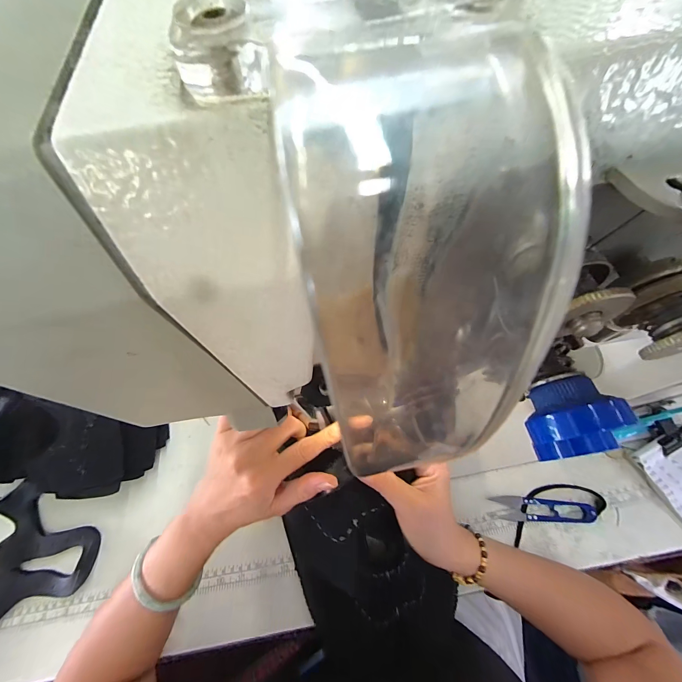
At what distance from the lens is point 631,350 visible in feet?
0.897

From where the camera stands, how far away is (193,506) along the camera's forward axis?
0.830ft

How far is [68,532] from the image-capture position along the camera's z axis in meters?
0.404

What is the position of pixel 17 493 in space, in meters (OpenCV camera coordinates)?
(-0.464, 0.218, 0.441)

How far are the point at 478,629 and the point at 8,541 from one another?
657mm

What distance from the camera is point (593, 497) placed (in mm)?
383

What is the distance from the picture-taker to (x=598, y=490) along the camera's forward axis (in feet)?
1.291

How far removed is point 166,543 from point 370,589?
8.57 inches

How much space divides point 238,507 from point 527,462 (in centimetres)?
37.3

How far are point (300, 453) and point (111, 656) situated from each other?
0.809 ft

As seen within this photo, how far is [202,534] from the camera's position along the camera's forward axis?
25.0 cm

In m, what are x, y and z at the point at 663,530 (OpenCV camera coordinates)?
(0.382, 0.225, 0.365)

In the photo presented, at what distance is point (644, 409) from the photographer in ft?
1.375

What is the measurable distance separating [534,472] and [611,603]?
0.468 feet

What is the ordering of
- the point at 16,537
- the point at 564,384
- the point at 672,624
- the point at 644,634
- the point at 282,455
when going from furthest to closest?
the point at 672,624, the point at 16,537, the point at 644,634, the point at 282,455, the point at 564,384

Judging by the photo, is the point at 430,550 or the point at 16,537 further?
the point at 16,537

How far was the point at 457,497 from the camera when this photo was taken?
393mm

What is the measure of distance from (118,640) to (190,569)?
0.088 meters

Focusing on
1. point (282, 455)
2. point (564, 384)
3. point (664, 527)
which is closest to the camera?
point (564, 384)

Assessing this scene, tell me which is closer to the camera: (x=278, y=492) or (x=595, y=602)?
(x=278, y=492)

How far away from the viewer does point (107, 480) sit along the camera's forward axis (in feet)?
1.311

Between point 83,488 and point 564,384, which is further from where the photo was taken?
point 83,488

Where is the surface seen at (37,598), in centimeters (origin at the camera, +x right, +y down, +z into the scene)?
(-36.8, 31.3, 37.4)
